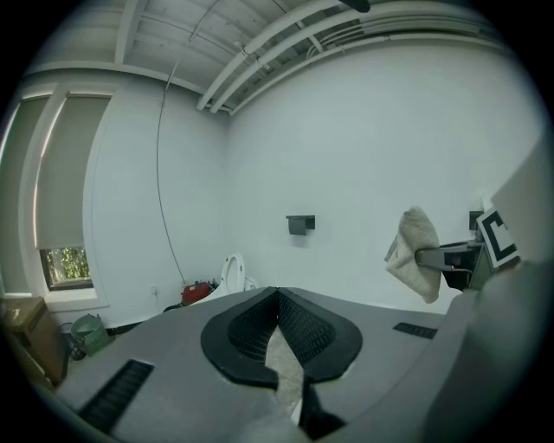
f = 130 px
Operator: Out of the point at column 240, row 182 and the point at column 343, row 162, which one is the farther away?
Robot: point at column 240, row 182
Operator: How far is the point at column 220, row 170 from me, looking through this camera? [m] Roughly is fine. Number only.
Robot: 1.7
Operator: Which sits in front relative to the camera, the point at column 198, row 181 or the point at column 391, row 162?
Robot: point at column 391, row 162
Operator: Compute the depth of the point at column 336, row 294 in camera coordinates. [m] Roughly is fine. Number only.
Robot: 0.8
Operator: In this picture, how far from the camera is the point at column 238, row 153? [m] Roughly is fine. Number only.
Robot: 1.5
